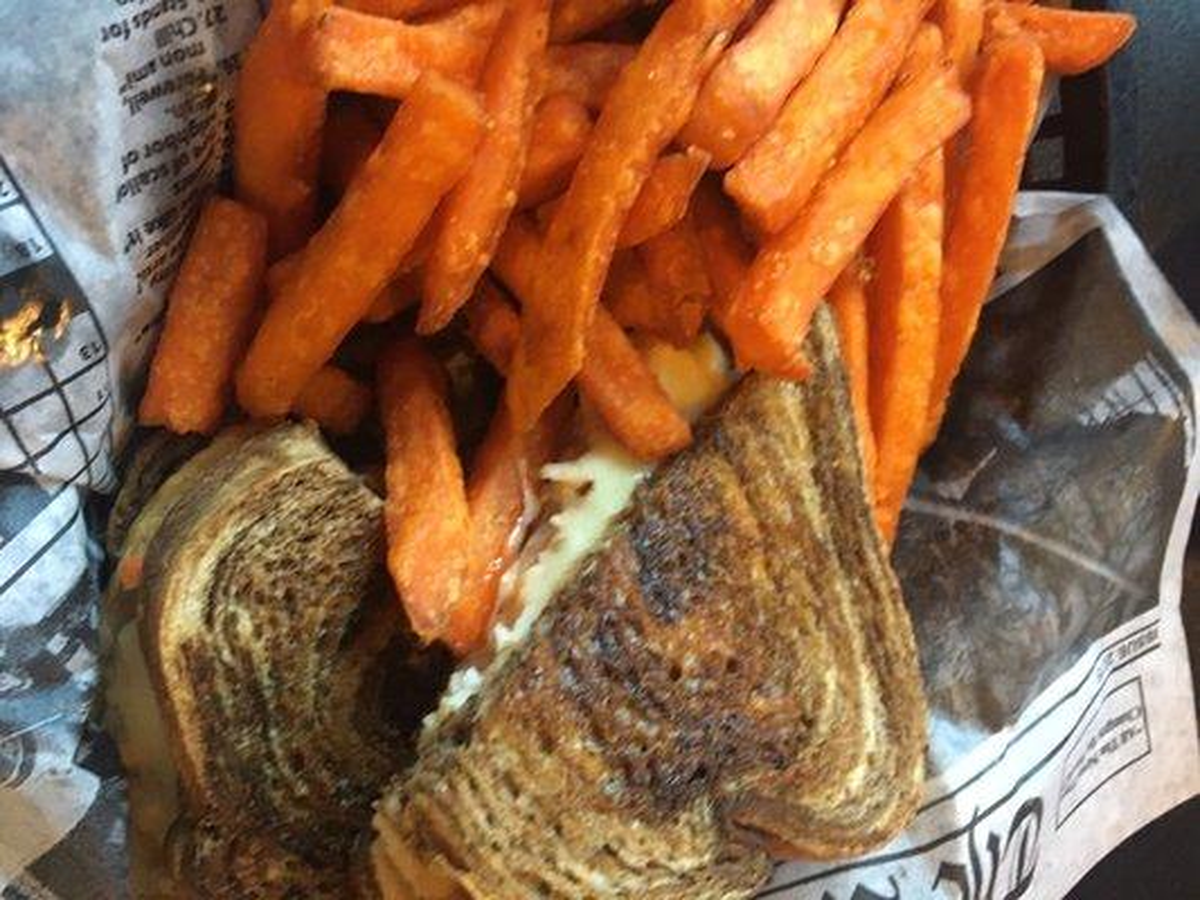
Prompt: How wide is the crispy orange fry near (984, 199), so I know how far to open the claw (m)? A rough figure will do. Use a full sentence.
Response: To grasp the crispy orange fry near (984, 199), the gripper must open about 0.01 meters.

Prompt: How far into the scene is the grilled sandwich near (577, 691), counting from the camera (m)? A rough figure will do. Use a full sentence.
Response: The distance between the lens and the grilled sandwich near (577, 691) is 0.44 meters.

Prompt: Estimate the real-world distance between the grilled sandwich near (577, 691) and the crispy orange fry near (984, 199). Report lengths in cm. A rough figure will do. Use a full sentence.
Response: Measured point to point, the grilled sandwich near (577, 691) and the crispy orange fry near (984, 199) are 13 centimeters apart.

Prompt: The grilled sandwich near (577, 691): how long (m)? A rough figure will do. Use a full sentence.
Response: The overall length of the grilled sandwich near (577, 691) works out to 0.14 meters.

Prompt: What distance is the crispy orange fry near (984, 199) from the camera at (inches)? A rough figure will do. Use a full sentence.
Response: The crispy orange fry near (984, 199) lies at roughly 19 inches from the camera.

